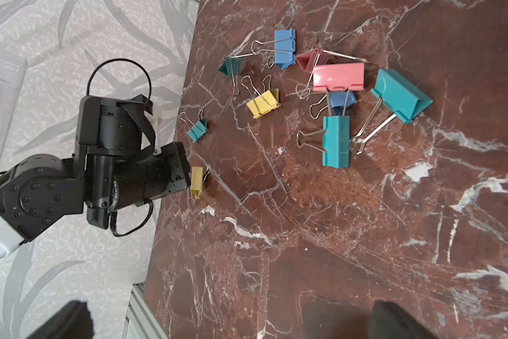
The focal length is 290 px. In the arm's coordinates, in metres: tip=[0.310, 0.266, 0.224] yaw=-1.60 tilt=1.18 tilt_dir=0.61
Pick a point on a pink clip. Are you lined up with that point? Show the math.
Pink clip: at (336, 78)
Spot straight below the gripper: (480, 289)
Offset right in the picture ≈ -0.071 m
Offset up in the picture ≈ 0.189 m
Picture right, in the arm's axes = (cos(yaw), sin(yaw)) = (cos(-1.60), sin(-1.60)) = (-0.029, -1.000)
Picture up, in the arm's axes = (-sin(yaw), cos(yaw)) = (1.000, -0.029)
Move = offset right × picture right + offset up × picture up = -0.071 × (-0.029, -1.000) + 0.189 × (1.000, -0.029) = (0.191, 0.066) m
New position = tip + move = (0.310, 0.266) + (0.191, 0.066) = (0.501, 0.332) m
Length of the move = √(0.191² + 0.066²) = 0.202 m
Lined up (within 0.02 m)? 0.202 ≥ 0.02, so no
